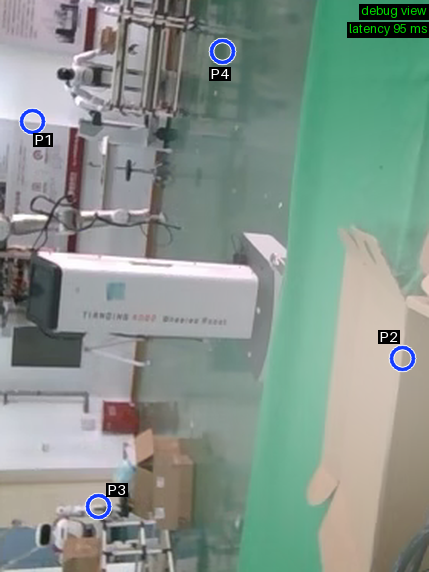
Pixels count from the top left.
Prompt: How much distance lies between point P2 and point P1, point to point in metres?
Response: 6.47

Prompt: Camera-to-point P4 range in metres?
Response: 4.56

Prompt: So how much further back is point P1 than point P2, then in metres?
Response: 5.86

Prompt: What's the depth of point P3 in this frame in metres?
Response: 6.28

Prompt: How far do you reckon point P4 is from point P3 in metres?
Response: 4.49

